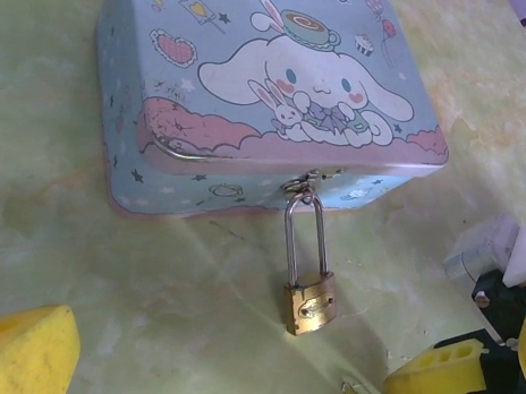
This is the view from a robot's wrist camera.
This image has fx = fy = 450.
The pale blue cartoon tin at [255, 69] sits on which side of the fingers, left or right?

left

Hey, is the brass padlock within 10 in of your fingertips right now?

yes

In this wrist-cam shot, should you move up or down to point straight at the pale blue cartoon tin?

up

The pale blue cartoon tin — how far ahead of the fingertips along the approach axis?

5.0 in

